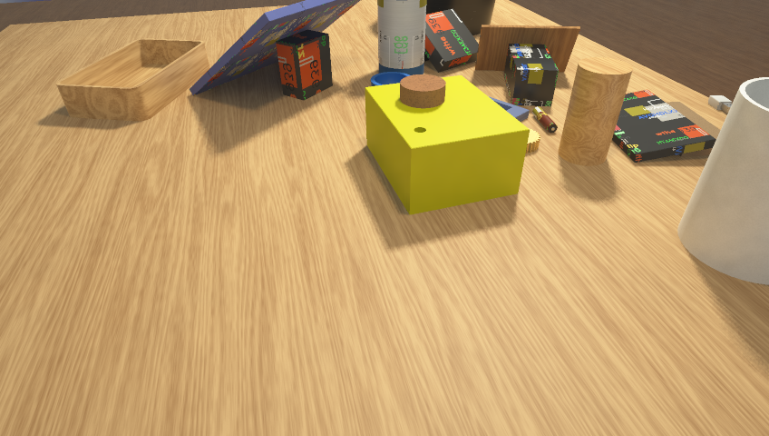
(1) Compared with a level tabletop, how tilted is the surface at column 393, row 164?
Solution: ~90 degrees
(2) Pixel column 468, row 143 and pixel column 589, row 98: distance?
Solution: ~13.0 cm
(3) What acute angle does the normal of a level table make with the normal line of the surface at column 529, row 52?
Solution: ~0 degrees
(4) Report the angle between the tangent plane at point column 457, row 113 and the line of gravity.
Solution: ~90 degrees
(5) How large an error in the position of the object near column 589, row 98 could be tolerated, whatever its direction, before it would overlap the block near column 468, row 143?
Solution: ~7.1 cm
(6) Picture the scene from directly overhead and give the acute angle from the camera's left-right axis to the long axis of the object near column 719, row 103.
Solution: ~89 degrees
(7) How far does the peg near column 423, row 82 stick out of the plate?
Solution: ~1.5 cm
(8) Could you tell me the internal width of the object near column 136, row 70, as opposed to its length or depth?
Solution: ~9.1 cm
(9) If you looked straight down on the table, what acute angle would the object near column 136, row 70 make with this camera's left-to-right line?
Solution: ~82 degrees
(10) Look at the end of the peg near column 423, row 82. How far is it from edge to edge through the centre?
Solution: ~3.9 cm
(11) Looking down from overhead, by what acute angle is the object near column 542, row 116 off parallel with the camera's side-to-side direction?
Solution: ~83 degrees
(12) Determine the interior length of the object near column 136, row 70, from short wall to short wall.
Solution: ~16.5 cm
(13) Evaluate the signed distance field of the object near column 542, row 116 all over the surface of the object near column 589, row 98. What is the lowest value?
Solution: ~2.5 cm
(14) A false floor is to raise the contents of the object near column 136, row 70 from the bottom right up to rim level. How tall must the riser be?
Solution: ~3.4 cm
